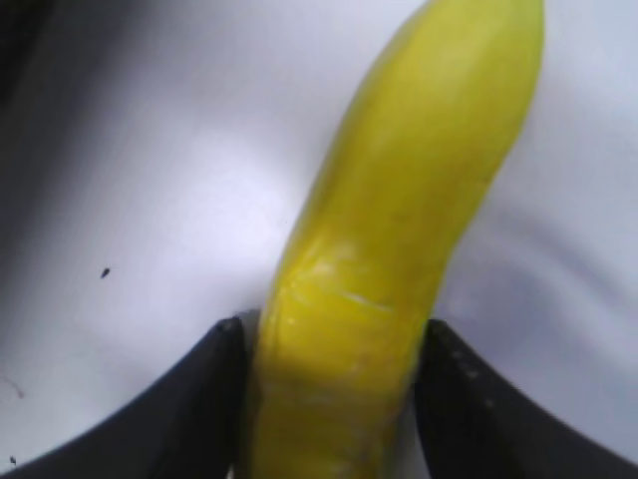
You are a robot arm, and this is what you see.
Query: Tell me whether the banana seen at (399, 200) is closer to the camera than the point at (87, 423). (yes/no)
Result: yes
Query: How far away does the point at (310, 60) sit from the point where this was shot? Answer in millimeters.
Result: Looks like 121 millimeters.
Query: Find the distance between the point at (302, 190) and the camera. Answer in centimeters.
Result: It's roughly 12.4 centimeters from the lens.
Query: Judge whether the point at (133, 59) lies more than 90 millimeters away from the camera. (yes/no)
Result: yes
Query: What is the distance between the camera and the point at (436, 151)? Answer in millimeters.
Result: About 101 millimeters from the camera.
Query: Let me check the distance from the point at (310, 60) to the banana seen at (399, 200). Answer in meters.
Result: I get 0.045 meters.
